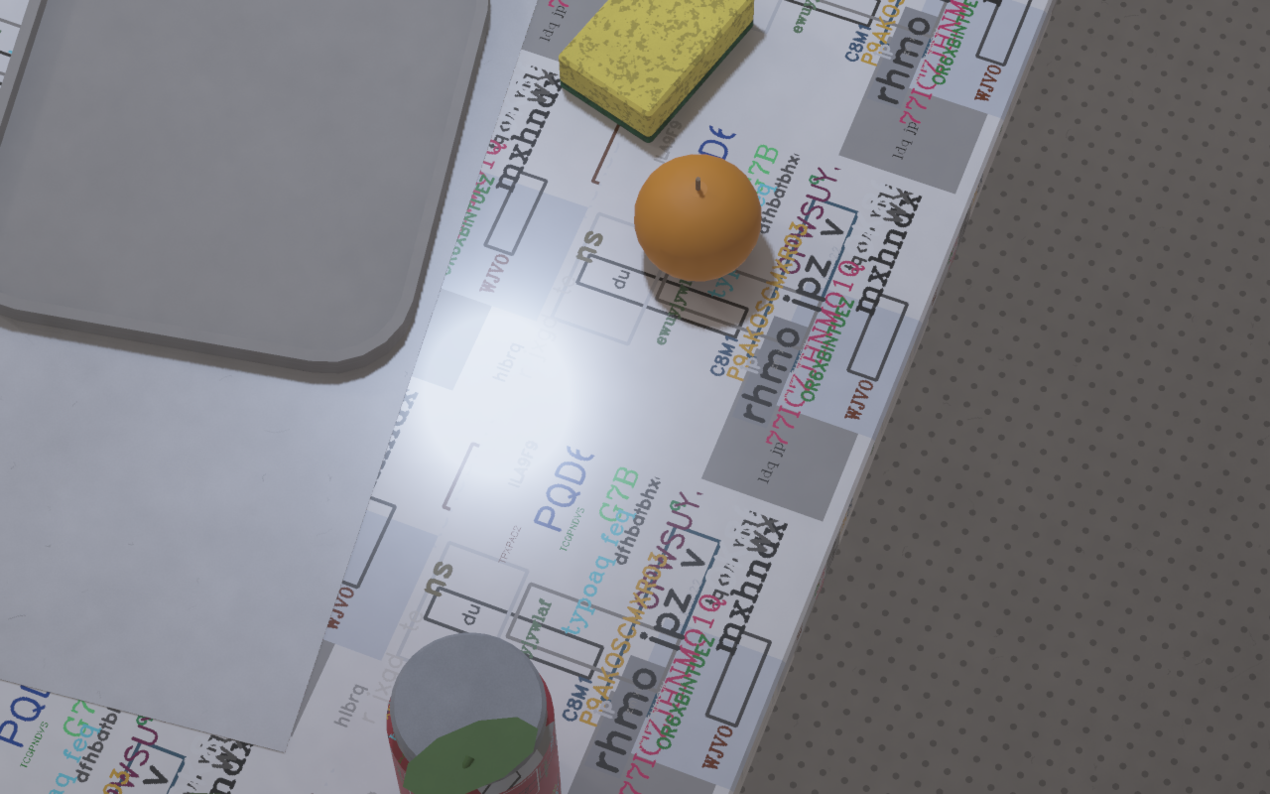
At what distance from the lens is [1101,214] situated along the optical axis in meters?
2.684

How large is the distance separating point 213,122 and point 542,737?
455mm

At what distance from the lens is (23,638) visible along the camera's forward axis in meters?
1.729

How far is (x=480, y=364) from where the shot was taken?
1.794 m

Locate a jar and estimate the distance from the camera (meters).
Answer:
(470,694), 1.569 meters

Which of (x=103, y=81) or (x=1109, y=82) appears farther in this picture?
(x=1109, y=82)

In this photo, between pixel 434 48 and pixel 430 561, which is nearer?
pixel 430 561

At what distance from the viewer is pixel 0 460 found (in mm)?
1772

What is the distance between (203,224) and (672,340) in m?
0.259

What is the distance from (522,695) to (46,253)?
42.2 centimetres

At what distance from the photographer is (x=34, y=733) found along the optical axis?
1.707 metres

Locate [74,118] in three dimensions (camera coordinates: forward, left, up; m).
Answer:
(1.858, 0.304, 0.151)

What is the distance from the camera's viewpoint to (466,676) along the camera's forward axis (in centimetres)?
157.3

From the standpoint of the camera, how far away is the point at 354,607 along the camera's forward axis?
1735 millimetres

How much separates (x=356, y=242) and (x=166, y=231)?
102mm

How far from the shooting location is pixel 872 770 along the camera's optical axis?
2.485 metres

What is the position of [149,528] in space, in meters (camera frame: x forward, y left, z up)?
(1.754, 0.249, -0.067)

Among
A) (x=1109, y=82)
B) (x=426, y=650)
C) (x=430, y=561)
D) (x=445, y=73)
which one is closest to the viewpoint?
(x=426, y=650)
